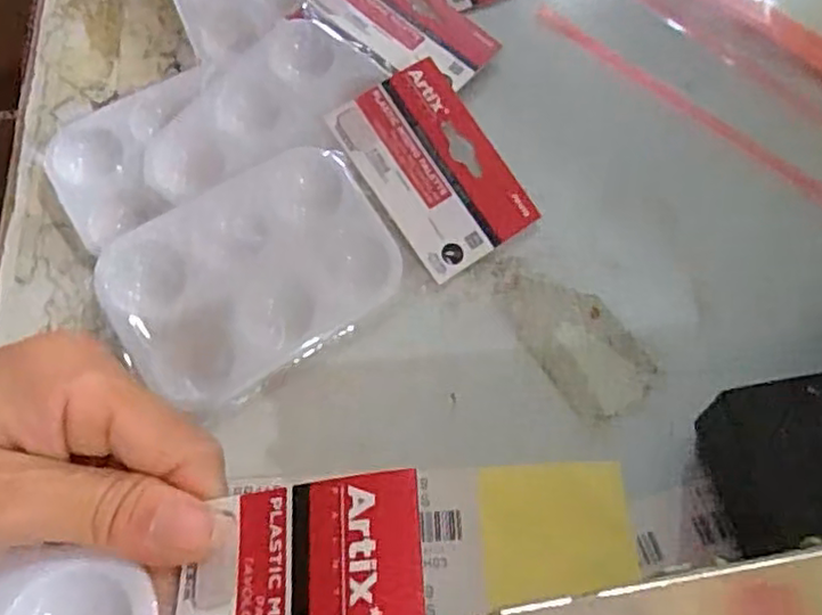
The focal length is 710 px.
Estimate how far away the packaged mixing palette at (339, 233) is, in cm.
33.3
